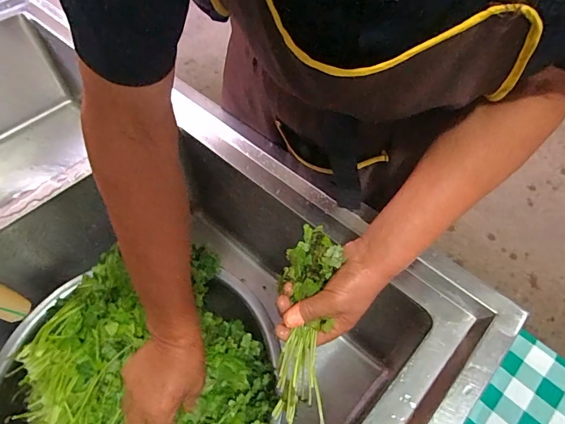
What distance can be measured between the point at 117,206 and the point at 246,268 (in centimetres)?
39.2

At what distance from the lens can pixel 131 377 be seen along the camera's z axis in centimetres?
46.8

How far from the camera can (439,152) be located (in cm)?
41.2

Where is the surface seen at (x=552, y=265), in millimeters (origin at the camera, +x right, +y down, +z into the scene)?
(897, 178, 1280)

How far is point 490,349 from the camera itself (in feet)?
1.397

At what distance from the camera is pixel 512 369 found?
456mm

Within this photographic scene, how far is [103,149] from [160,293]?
16.1 centimetres

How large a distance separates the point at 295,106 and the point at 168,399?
1.205 ft

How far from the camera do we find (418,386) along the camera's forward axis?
1.372 ft

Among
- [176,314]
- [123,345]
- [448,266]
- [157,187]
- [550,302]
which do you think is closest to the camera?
[157,187]

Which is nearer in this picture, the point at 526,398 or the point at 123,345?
the point at 526,398

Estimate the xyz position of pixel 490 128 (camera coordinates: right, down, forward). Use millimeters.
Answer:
(204, -82, 382)

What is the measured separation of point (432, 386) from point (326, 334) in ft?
0.408

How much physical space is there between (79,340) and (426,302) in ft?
1.503

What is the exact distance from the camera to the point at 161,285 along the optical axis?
42.0 cm

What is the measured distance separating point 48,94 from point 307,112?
840 mm

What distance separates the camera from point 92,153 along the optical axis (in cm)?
35.9

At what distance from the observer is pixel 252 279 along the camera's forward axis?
2.433 ft

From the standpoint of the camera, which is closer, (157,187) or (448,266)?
(157,187)

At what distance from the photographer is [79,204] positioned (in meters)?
0.626

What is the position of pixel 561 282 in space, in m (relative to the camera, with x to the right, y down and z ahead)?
(0.901, 0.229, 1.244)

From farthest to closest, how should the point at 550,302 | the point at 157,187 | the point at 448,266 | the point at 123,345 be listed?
the point at 550,302
the point at 123,345
the point at 448,266
the point at 157,187

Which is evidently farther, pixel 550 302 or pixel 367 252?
pixel 550 302
